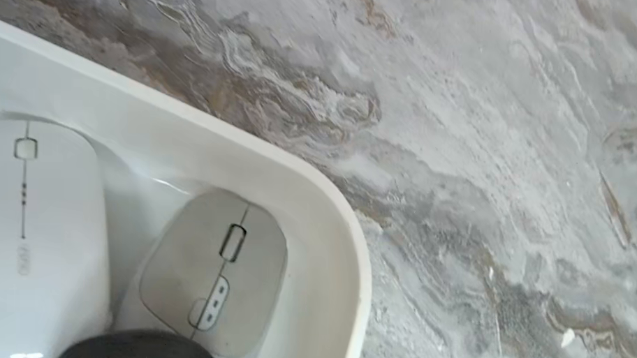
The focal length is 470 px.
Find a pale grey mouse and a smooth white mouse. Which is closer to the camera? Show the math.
Pale grey mouse: pixel (214, 273), depth ≈ 20.9 cm
Smooth white mouse: pixel (18, 232), depth ≈ 17.8 cm
Comparison: 17.8 < 20.9
Closer: smooth white mouse
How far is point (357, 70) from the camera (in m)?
0.29
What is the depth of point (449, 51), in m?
0.32
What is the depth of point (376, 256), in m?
0.27
